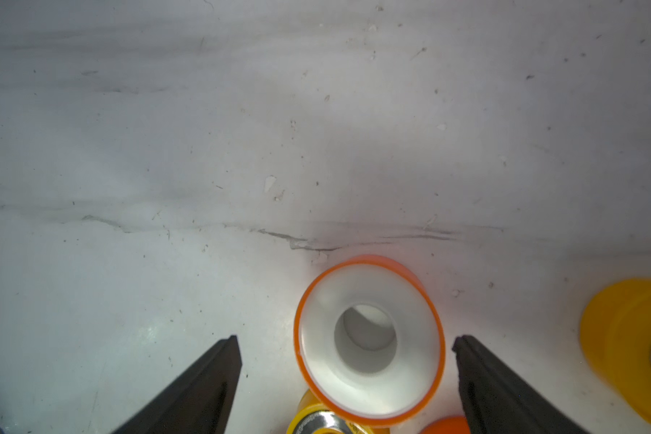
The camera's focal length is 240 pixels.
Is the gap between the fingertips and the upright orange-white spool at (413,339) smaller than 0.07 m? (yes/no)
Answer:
Yes.
